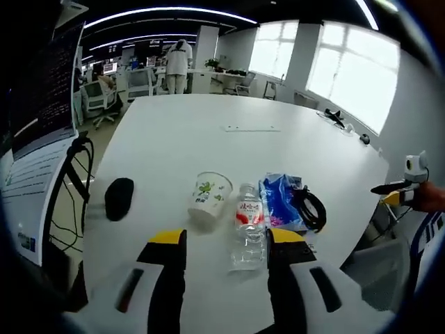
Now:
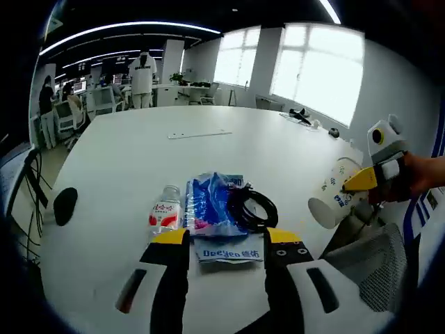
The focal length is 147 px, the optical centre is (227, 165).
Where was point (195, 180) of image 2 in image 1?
[266, 179]
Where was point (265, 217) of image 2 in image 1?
[317, 216]
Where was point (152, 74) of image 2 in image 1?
[187, 59]
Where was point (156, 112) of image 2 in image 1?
[202, 99]
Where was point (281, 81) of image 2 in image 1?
[318, 79]
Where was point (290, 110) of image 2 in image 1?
[326, 110]
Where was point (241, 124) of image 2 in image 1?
[287, 122]
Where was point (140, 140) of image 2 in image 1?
[195, 130]
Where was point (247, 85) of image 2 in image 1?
[283, 78]
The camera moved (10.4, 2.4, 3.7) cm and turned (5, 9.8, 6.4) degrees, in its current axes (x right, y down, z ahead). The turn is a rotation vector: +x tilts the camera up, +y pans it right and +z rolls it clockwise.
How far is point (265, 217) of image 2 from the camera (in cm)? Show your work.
Match in image 1: (317, 216)
Lens distortion: too large to triangulate
Depth by eye ~ 28.8 cm
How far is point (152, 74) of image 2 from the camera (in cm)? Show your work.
Match in image 1: (187, 59)
Lens distortion: too large to triangulate
Depth by eye ~ 205.8 cm
